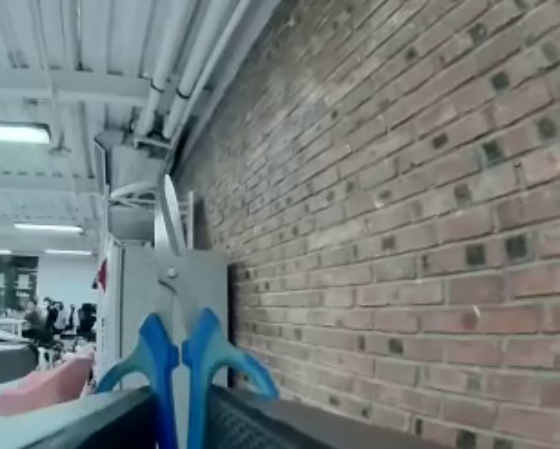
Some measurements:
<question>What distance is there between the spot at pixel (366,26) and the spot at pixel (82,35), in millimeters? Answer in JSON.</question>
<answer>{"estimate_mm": 1697}</answer>
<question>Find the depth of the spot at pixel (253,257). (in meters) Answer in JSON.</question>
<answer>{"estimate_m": 1.228}</answer>
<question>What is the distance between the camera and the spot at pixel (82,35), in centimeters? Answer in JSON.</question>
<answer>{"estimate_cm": 130.5}</answer>
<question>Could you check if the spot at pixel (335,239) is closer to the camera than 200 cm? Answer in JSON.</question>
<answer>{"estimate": true}</answer>
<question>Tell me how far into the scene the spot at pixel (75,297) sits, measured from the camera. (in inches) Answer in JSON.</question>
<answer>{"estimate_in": 141.5}</answer>
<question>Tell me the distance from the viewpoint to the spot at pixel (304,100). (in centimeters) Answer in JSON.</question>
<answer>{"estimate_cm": 101.0}</answer>
